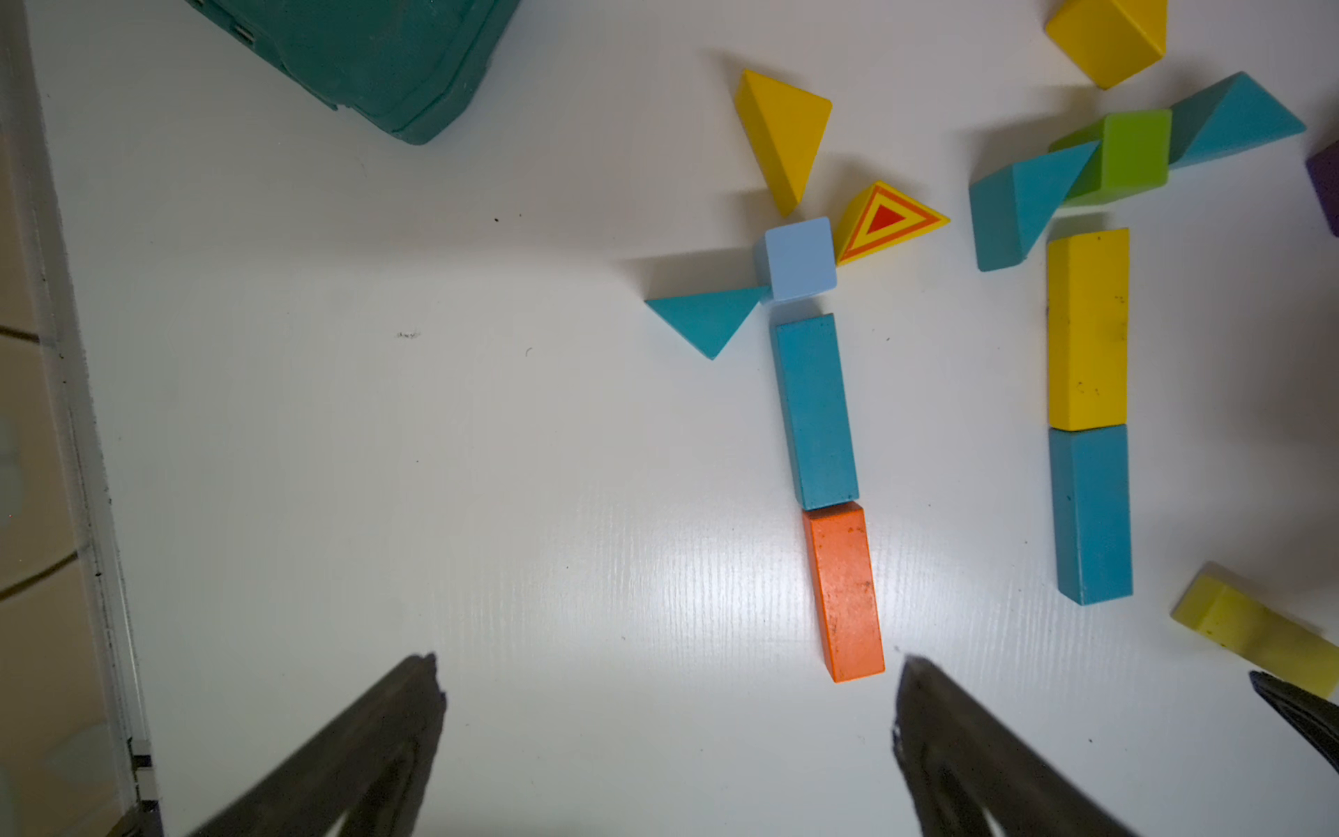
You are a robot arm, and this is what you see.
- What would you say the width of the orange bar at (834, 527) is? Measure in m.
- ~0.031 meters
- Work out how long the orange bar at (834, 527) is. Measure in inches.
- ~3.6 inches
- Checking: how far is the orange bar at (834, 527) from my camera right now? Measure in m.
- ~0.243 meters
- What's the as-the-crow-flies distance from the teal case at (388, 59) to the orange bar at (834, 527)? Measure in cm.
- ~27.1 centimeters
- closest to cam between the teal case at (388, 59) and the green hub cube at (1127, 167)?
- The teal case
